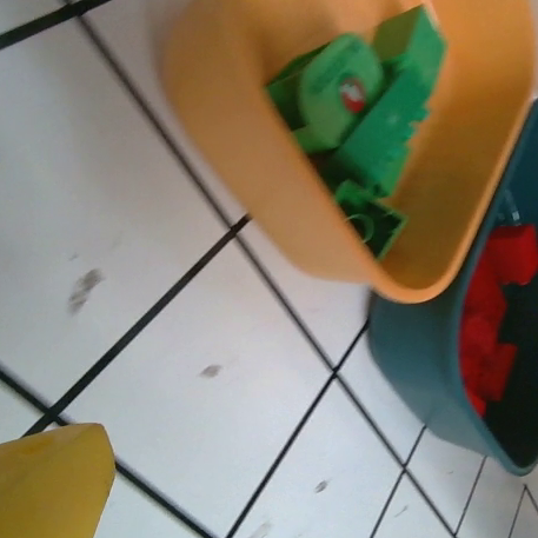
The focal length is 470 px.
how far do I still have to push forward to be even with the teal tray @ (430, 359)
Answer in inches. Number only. 4.9
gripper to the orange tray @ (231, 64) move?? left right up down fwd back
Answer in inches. left by 1.3, up by 2.7 and forward by 3.3
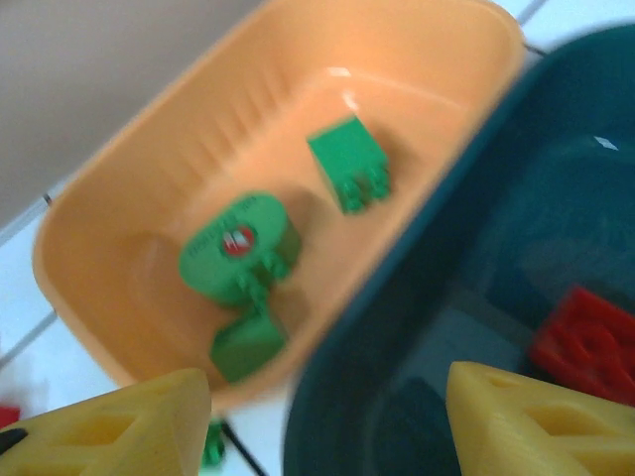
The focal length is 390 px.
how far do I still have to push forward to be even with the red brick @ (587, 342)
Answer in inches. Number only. 1.9
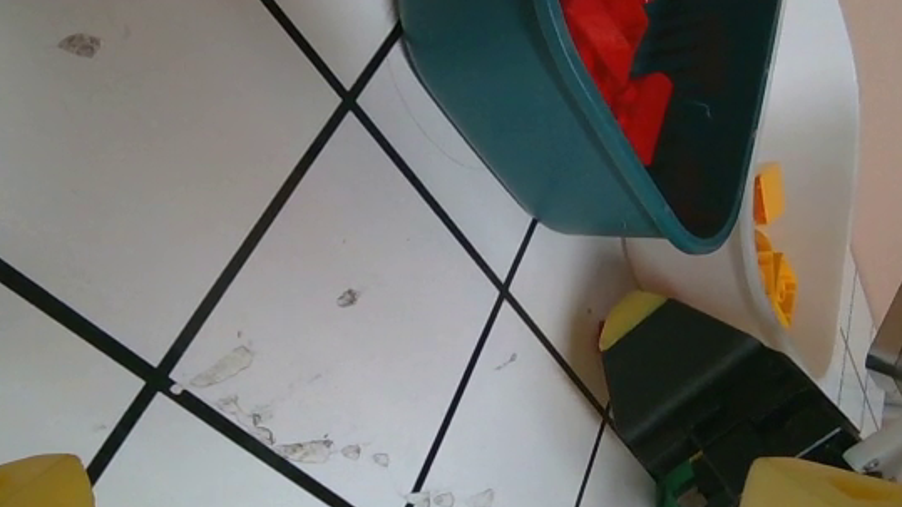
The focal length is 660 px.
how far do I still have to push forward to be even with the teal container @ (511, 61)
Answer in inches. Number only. 4.9
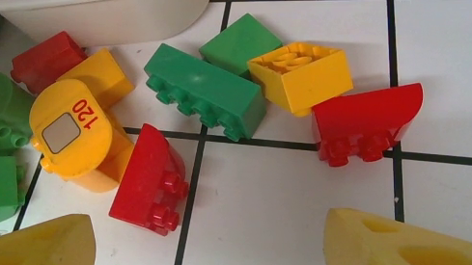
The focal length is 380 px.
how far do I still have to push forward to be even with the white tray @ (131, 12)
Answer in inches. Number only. 5.7
